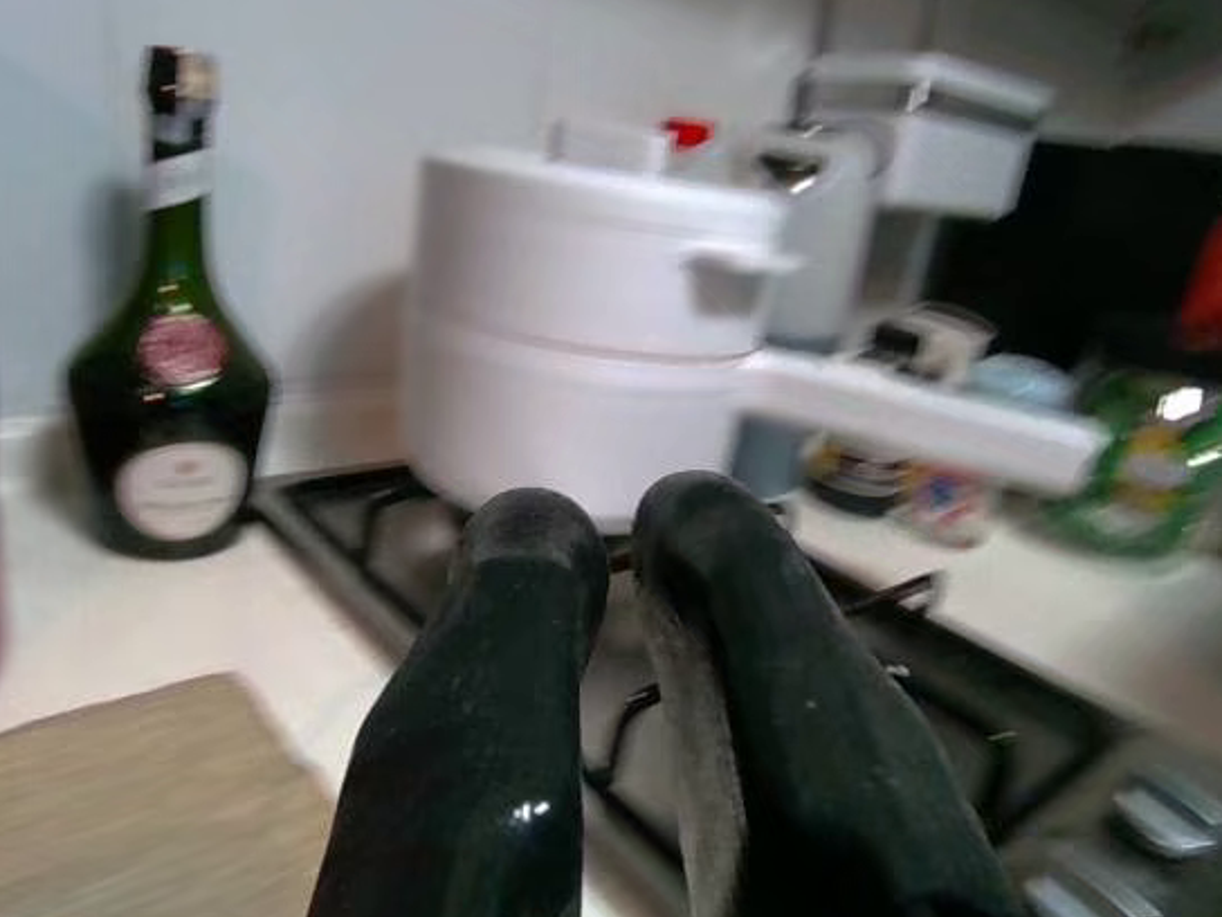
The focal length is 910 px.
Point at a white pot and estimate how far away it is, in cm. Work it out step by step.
Pixel: (542, 250)
Opposite edges: (422, 229), (774, 288)
Size in the image = √((774 − 422)² + (288 − 229)²) = 357 px
Real size ≈ 17.9 cm
Depth = focal length × real size ÷ size in the image = 910 × 17.9 ÷ 357 = 45.6 cm
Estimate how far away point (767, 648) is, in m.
0.067
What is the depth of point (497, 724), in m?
0.061
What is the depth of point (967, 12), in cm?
92.7
